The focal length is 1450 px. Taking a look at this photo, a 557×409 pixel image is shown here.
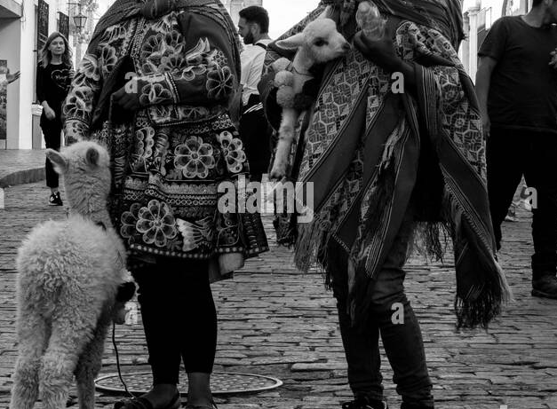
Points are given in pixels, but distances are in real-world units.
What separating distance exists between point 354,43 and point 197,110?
73cm

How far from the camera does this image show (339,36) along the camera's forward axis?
5089 mm

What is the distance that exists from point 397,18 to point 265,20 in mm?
8494

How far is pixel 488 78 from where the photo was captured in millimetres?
9207

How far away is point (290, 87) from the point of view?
206 inches

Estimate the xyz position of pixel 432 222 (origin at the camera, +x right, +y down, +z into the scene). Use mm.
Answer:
(564, 65, 5329)

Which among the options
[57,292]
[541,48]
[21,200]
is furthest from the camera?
[21,200]

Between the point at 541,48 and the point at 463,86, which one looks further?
the point at 541,48

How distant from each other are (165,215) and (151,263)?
0.21m

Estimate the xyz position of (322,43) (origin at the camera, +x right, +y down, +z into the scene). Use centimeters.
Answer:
(16, -57, 509)

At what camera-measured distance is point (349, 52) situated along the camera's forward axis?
5166 mm

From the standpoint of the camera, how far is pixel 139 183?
5398 mm

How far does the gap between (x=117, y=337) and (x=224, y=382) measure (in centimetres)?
163

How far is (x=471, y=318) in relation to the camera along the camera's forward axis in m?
5.33

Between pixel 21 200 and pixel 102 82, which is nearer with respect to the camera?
pixel 102 82

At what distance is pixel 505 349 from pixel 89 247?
9.59 ft

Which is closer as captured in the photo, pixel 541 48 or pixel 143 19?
pixel 143 19

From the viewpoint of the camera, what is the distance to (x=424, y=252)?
543 cm

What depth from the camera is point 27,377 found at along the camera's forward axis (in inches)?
195

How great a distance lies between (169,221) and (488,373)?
1975mm

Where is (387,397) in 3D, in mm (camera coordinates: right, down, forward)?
(453, 799, 6002)

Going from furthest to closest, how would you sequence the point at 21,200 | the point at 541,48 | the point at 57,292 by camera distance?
the point at 21,200 → the point at 541,48 → the point at 57,292

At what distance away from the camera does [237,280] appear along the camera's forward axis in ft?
33.3
